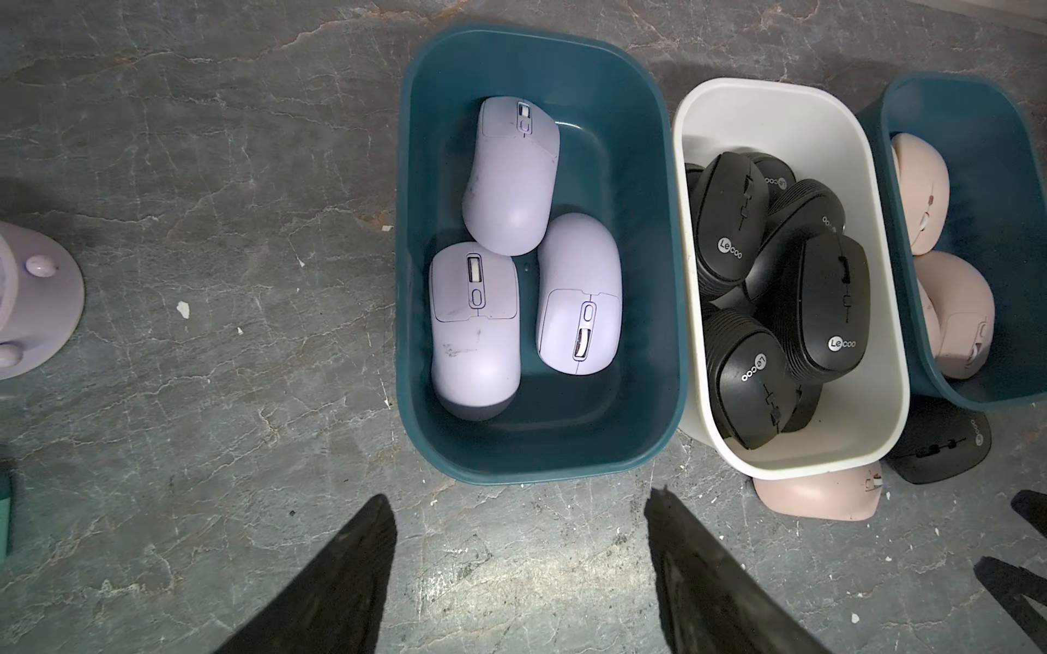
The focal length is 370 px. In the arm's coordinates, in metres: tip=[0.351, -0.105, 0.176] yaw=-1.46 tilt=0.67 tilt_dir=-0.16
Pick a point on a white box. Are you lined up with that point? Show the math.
White box: pixel (794, 108)
Where the gripper would land, going straight down: (477, 436)
Offset right in the picture ~ 0.229 m
Offset up in the picture ~ 0.218 m
Picture right, in the arm's axes = (cos(yaw), sin(yaw)) = (cos(-1.46), sin(-1.46)) = (0.111, -0.994)
Picture up, in the arm's axes = (-sin(yaw), cos(yaw)) = (0.994, 0.111)
Move = offset right * picture right + offset up * picture up = 0.229 * (0.111, -0.994) + 0.218 * (0.994, 0.111) = (0.242, -0.203) m
Goal = tip + move = (0.351, -0.105) + (0.242, -0.203) = (0.593, -0.308) m
Distance to move = sqrt(0.242**2 + (-0.203)**2) = 0.316 m
Lined up (within 0.02 m)? 0.316 >= 0.02, so no
